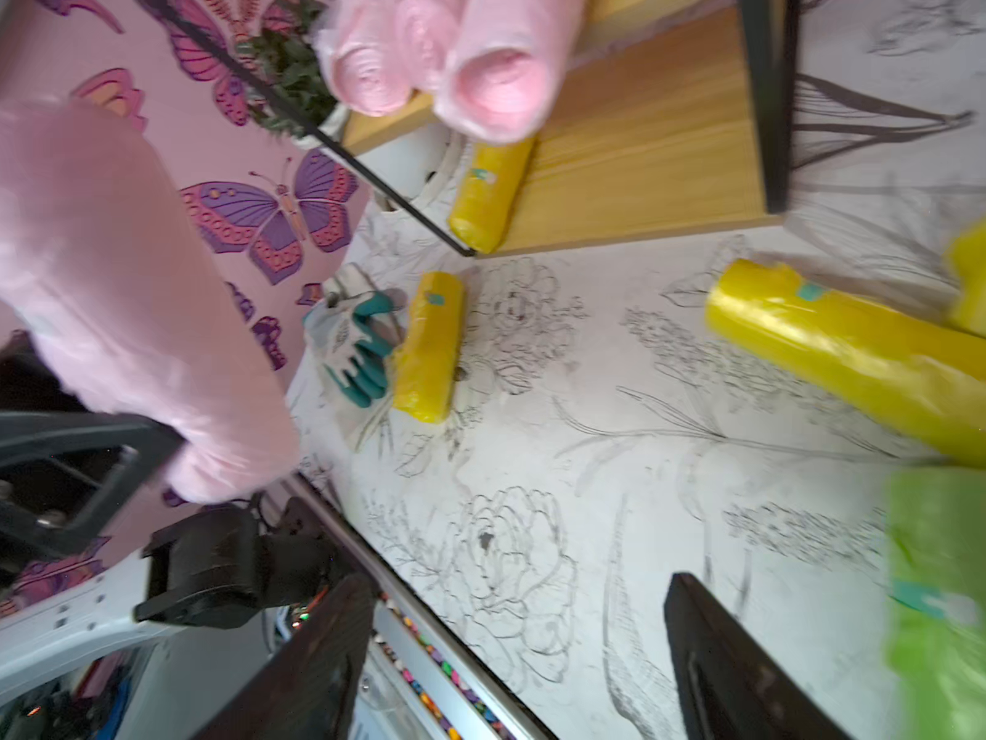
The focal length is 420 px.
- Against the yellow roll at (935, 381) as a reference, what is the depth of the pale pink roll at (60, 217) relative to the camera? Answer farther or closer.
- Closer
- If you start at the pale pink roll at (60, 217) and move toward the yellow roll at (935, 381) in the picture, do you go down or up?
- Down
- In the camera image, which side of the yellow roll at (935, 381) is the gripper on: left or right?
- Left
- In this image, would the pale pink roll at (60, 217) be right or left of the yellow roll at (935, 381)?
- Left
